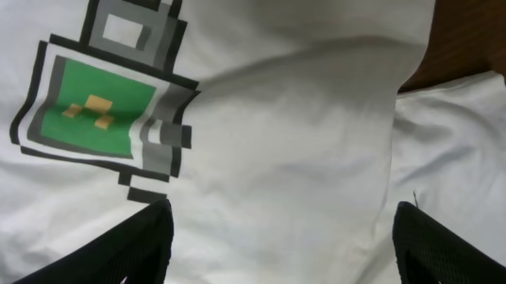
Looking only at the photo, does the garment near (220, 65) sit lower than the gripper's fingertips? no
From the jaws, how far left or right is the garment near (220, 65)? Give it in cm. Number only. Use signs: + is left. +3.9
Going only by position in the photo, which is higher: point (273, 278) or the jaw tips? the jaw tips
